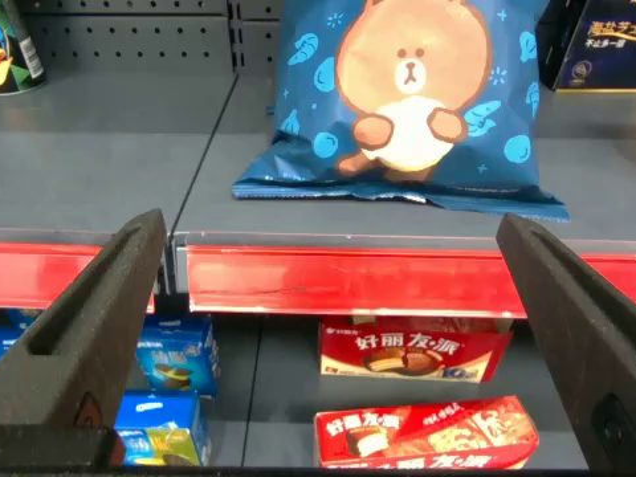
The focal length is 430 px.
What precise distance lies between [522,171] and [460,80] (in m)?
0.062

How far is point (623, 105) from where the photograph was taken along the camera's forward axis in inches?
15.59

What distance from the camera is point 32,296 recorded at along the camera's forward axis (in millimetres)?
254

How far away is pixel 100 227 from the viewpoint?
0.255 meters

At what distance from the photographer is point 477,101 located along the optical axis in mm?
235

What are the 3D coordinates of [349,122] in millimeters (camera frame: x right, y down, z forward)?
(17, -63, 239)

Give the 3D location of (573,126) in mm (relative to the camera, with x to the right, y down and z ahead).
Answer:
(208, -91, 362)

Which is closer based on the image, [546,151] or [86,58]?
[546,151]

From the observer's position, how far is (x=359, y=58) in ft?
0.778

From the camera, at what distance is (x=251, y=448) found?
0.536 meters

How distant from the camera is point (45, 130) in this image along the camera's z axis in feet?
1.147

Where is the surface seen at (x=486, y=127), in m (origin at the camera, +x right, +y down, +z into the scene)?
(0.091, -0.059, 0.237)

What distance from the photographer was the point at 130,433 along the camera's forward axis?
42.7cm

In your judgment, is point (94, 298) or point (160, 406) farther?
point (160, 406)

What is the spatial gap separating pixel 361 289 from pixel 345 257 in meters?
0.021

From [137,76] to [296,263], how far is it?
316 millimetres

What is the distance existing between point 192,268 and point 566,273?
0.196m

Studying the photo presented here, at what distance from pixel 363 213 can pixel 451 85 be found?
0.085m

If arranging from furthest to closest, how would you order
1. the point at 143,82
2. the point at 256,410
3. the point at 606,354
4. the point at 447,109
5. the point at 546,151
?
the point at 256,410 → the point at 143,82 → the point at 546,151 → the point at 447,109 → the point at 606,354

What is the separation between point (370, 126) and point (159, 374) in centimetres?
44.7

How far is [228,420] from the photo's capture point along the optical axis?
56.3 centimetres

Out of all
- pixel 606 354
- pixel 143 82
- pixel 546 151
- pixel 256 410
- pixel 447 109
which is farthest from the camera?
pixel 256 410

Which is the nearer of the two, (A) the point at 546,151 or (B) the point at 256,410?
(A) the point at 546,151
